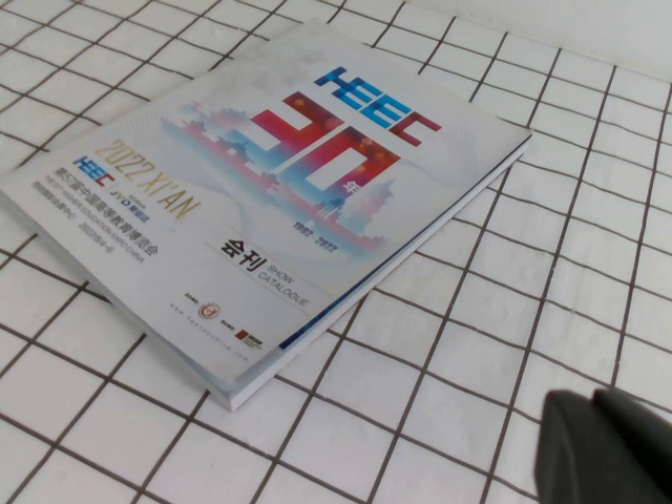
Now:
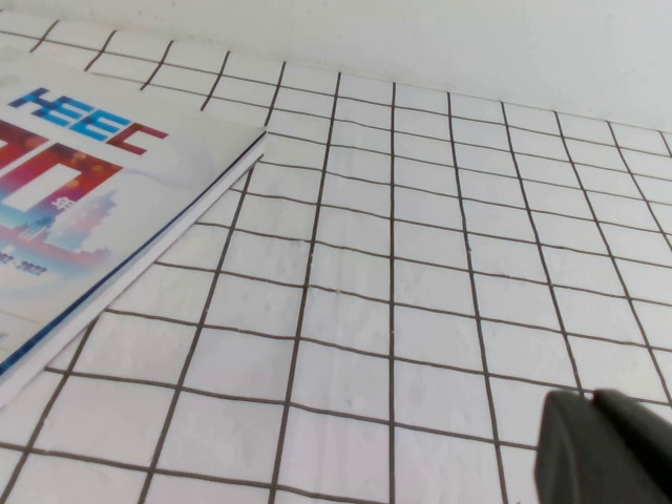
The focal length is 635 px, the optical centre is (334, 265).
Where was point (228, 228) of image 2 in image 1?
[480, 228]
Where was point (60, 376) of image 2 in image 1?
[337, 338]
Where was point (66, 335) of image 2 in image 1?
[345, 307]
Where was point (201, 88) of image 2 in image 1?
[474, 73]
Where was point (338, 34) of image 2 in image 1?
[624, 28]
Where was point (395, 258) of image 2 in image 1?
[635, 287]
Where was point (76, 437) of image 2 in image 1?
[345, 392]
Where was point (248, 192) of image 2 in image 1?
[503, 193]
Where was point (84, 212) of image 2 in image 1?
[367, 198]
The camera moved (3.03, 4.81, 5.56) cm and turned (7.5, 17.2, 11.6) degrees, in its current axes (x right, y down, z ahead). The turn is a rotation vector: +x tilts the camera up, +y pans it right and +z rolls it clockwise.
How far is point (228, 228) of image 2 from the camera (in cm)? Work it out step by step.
In image 1: (480, 228)
Lens distortion: small
Without the rotation = (480, 228) rotated by (-7.5, -17.2, -11.6) degrees = (286, 302)
Disparity in y = 302 - 228 = 74 px
Pixels from centre = 302 - 265 = 37 px
Depth = (focal length × move down - pixels from centre × move ahead) / disparity = (635 × 4.81 - 37 × 5.56) / 74 = (3054.35 - 205.72) / 74 = 2848.63 / 74 = 38.5 cm
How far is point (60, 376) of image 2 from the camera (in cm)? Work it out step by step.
In image 1: (337, 338)
Lens distortion: small
Without the rotation = (337, 338) rotated by (-7.5, -17.2, -11.6) degrees = (164, 447)
Disparity in x = 164 - 60 = 104 px
Pixels from centre = 164 - 334 = -170 px
Depth = (focal length × move right - pixels from centre × move ahead) / disparity = (635 × 3.03 - (-170) × 5.56) / 104 = (1924.05 - (-945.2)) / 104 = 2869.25 / 104 = 27.6 cm
